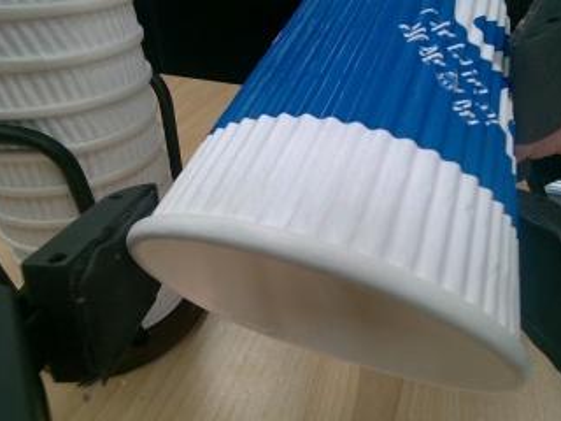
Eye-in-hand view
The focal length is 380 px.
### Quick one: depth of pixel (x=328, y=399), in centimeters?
18.3

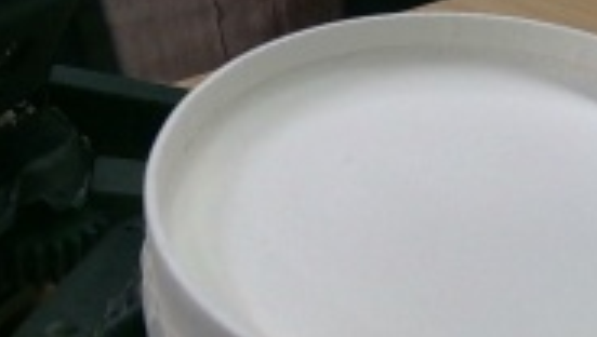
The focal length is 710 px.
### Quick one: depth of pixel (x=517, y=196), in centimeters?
6.7

